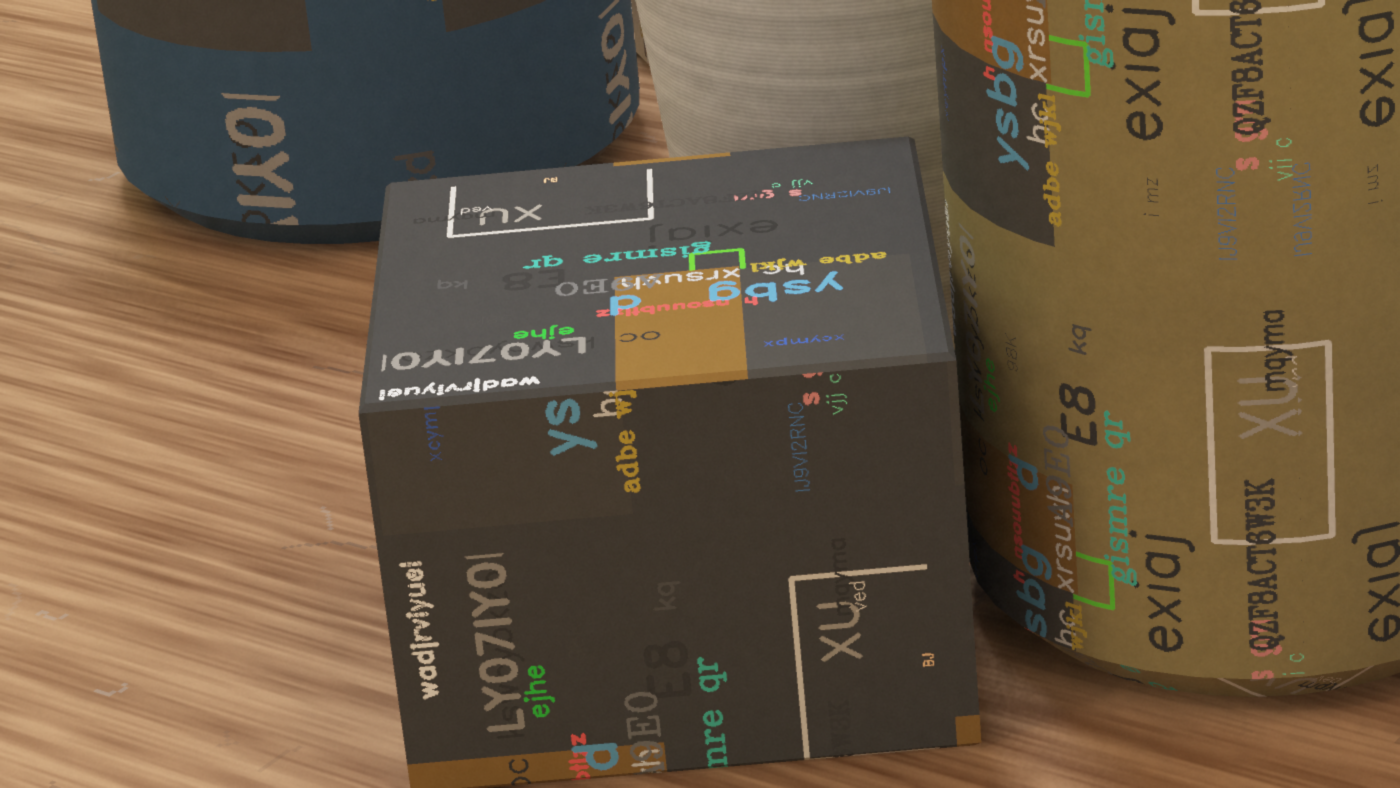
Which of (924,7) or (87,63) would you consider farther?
(87,63)

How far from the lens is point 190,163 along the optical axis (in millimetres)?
627

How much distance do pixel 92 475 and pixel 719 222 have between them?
11.7cm

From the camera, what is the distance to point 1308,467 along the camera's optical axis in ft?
1.515

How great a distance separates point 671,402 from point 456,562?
0.106 ft

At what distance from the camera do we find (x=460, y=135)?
2.033 ft

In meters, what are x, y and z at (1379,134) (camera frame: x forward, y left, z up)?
(0.446, -0.076, 0.029)

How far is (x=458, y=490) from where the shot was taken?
46.1 cm

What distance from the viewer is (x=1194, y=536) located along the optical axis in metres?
0.468

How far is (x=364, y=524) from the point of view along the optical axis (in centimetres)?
54.4

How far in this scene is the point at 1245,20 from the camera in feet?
1.437

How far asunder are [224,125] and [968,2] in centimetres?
19.2

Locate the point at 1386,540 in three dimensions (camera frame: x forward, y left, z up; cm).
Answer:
(46.8, -8.0, -1.7)

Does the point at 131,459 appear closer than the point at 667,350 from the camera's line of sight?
No

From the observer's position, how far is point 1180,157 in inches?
17.59

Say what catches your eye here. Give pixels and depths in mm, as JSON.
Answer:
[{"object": "box", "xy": [668, 467], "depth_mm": 460}]

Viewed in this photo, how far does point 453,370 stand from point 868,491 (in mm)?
50
